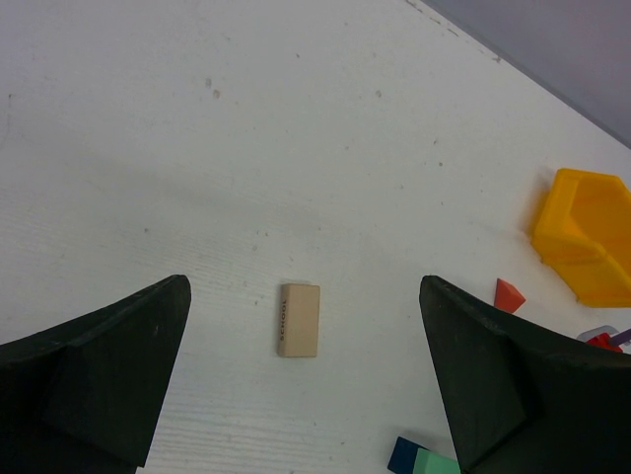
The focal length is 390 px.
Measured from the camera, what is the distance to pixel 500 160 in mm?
501

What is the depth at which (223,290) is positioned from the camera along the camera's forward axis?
0.304m

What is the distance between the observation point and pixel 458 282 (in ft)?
1.406

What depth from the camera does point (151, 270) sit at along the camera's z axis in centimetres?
28.2

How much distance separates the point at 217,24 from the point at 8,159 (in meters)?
0.202

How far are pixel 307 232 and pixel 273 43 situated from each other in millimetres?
185

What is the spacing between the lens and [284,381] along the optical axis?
315mm

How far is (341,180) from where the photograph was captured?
1.234 feet

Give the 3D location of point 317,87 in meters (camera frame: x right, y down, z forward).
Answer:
(-0.004, -0.152, 0.382)

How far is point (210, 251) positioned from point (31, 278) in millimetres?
117

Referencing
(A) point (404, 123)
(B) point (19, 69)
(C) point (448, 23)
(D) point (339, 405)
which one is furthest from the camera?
(C) point (448, 23)

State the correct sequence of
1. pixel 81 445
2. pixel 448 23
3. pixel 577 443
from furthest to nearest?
pixel 448 23
pixel 81 445
pixel 577 443

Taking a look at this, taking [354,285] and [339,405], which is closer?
[339,405]

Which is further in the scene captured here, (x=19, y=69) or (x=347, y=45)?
(x=347, y=45)

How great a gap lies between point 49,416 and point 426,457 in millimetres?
333

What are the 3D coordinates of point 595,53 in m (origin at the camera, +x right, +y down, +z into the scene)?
(0.395, -0.269, 0.550)

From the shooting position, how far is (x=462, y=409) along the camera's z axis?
0.108m

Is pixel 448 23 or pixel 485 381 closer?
pixel 485 381

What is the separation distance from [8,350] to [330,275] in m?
0.285

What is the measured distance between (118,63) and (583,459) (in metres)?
0.353

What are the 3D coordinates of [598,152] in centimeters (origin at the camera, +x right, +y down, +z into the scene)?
(46.3, -14.6, 63.5)

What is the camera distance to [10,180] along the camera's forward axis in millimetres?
251

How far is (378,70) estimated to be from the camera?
425mm
